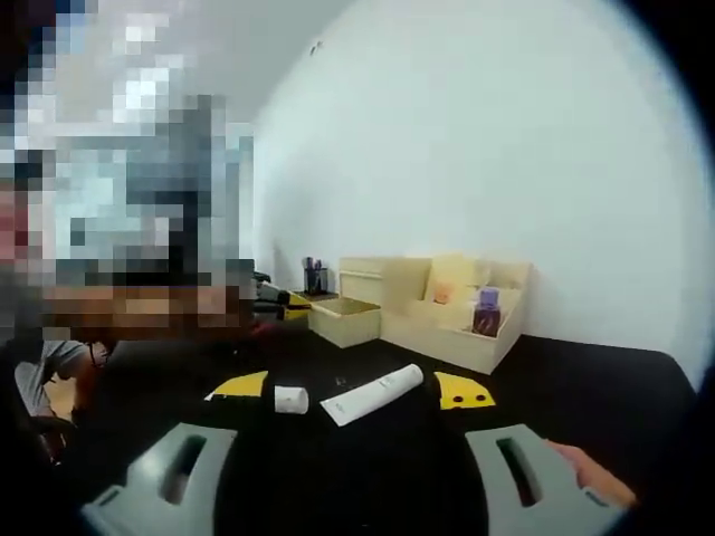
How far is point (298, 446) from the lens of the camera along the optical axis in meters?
0.151

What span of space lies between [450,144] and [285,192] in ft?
3.353

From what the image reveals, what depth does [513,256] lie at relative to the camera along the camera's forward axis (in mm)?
401

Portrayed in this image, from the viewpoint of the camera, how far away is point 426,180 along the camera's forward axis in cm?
55.7

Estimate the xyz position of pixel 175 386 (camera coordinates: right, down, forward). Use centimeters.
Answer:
(-21.8, 14.5, 19.7)

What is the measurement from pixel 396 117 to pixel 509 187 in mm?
417

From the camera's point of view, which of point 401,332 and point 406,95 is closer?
point 401,332

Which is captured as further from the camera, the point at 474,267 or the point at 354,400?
the point at 474,267

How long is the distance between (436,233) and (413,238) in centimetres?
7.0

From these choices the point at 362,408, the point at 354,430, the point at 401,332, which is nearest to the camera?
the point at 354,430

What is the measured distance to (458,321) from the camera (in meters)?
0.365

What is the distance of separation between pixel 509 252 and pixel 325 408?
433 mm

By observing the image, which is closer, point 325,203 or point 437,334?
point 437,334

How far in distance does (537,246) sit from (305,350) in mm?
472

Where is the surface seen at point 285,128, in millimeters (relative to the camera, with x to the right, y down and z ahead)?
(-461, -913, 1308)

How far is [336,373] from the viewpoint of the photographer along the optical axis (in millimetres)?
289

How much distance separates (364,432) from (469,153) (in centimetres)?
55.9

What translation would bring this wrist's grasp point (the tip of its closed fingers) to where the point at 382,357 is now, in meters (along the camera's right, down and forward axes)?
(0.030, 0.082, 0.213)

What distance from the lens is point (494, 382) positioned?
9.27 inches

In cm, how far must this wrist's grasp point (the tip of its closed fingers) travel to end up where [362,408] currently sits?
10.9

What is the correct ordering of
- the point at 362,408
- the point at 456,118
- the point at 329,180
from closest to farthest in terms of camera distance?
the point at 362,408 < the point at 456,118 < the point at 329,180

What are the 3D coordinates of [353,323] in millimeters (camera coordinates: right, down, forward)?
(-3, 90, 377)

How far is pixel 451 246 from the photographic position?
0.516 m

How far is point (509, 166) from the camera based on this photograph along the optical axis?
1.261 ft

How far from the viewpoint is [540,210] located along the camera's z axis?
347 mm

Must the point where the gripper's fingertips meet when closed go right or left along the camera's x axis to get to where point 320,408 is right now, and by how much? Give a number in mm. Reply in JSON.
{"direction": "left", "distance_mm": 48}

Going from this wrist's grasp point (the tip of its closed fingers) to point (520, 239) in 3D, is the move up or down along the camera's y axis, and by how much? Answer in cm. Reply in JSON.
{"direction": "up", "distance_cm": 11.3}
